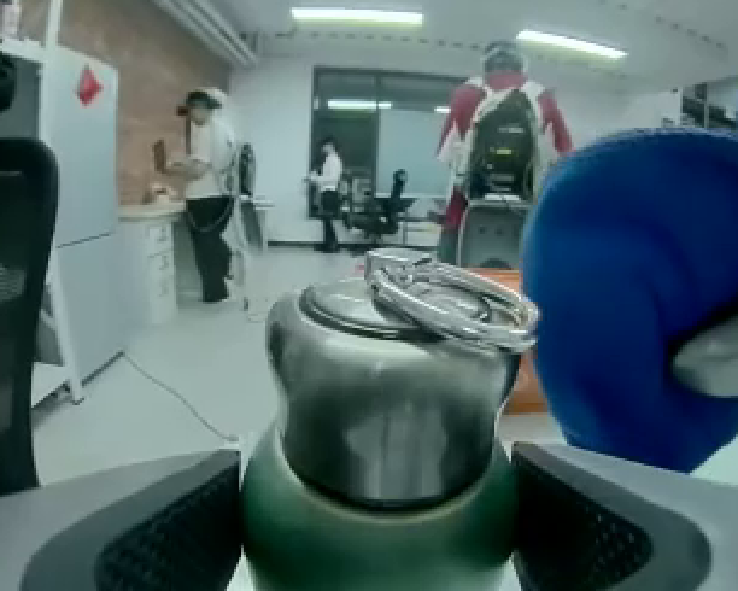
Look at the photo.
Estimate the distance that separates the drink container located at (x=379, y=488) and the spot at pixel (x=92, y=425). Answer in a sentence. The Euclidean distance from the drink container located at (x=379, y=488) to the spot at pixel (x=92, y=425) measures 173.9 cm.
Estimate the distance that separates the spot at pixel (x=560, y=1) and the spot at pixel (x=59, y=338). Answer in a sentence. The Euclidean distance from the spot at pixel (x=560, y=1) to the spot at pixel (x=59, y=338) measures 444.9 cm.
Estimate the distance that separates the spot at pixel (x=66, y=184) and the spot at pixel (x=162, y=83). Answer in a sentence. The Euclidean distance from the spot at pixel (x=66, y=184) to the spot at pixel (x=162, y=83) measures 222.9 cm.
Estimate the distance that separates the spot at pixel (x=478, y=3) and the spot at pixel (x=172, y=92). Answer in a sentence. The Euclidean distance from the spot at pixel (x=478, y=3) to the spot at pixel (x=172, y=92) measures 320.2 cm.
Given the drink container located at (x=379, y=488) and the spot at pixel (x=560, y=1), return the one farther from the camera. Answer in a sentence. Between the drink container located at (x=379, y=488) and the spot at pixel (x=560, y=1), the one lying at greater depth is the spot at pixel (x=560, y=1).
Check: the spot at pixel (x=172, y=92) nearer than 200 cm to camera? No.
